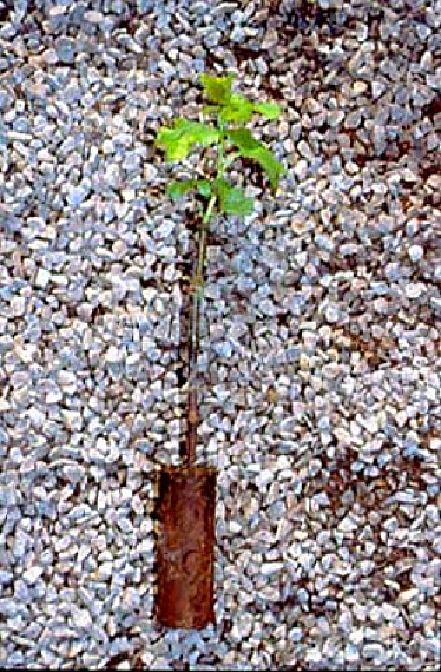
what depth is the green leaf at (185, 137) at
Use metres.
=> It's 1.454 m away.
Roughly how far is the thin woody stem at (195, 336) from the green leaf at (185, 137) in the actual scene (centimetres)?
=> Roughly 19.5 cm in a straight line.
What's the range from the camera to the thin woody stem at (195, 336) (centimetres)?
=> The camera is 149.4 cm from the thin woody stem at (195, 336).
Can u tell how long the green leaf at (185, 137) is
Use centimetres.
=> It's about 5.9 cm long.
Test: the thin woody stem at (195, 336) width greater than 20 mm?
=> nope
